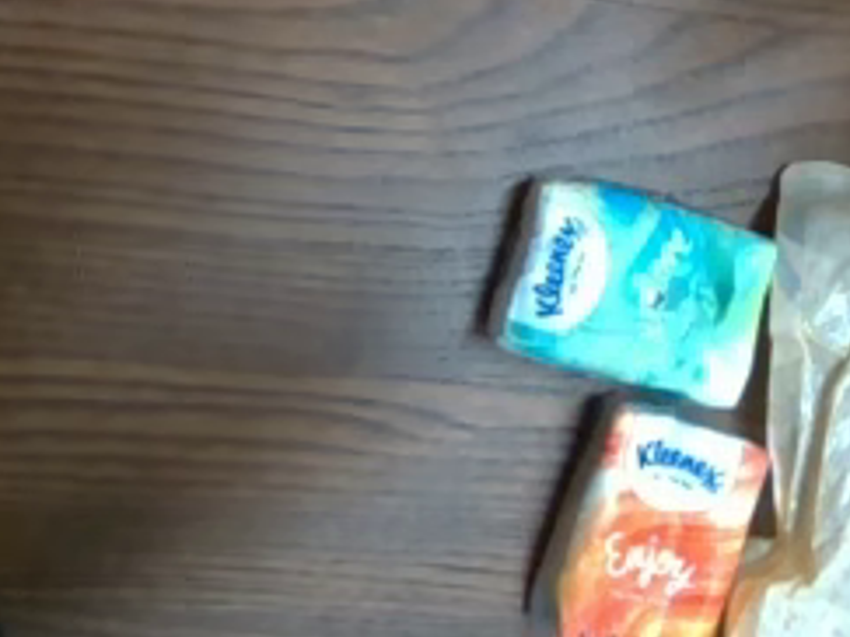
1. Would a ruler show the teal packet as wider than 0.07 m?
no
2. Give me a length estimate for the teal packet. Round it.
0.08 m
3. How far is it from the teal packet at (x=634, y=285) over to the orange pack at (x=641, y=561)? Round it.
0.08 m
